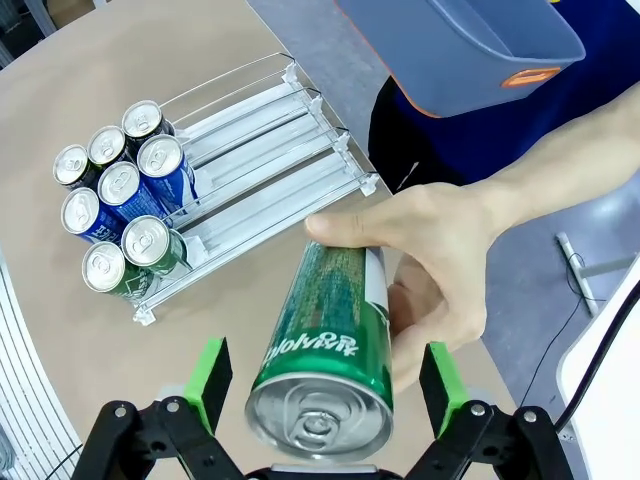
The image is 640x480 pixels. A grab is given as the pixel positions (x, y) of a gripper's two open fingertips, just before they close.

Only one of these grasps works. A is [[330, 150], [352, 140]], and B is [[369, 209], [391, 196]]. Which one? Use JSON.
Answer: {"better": "A", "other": "misses"}

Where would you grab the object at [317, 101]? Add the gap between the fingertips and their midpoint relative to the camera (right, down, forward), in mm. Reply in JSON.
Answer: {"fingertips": [[330, 150], [352, 139]], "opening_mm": 40, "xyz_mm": [32, -156, 522]}

